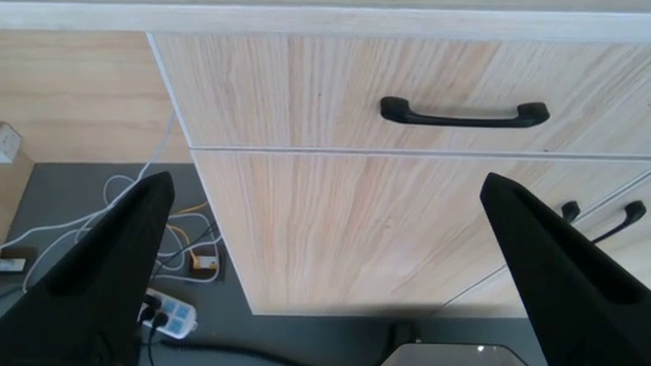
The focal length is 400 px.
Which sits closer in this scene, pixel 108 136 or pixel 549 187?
pixel 549 187

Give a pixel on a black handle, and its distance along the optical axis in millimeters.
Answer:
[465, 122], 312 millimeters

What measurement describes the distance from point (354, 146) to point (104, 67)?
28.87 inches

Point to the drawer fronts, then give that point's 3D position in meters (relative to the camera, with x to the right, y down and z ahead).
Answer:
(314, 229), at (-0.014, 0.060, 0.517)

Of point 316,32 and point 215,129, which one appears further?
point 215,129

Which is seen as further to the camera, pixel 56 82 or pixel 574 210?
pixel 56 82

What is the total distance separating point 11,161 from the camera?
1.013 m

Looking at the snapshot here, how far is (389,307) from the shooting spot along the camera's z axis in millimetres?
915

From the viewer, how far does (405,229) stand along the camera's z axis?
0.525 meters

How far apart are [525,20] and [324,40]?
4.76 inches

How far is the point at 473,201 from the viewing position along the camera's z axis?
46.5 centimetres

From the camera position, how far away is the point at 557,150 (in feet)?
1.248

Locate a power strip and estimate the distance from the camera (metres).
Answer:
(162,313), 0.947 metres

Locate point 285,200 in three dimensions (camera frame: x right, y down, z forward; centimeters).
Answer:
(-4.4, 2.0, 44.7)

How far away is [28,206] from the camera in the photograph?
1.058m

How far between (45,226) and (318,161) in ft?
3.296

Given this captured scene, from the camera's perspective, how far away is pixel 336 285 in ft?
2.449

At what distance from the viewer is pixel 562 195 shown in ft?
1.495

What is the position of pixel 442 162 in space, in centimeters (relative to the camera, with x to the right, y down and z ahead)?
(11.1, -1.9, 38.9)

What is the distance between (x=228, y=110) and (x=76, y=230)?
0.969 meters
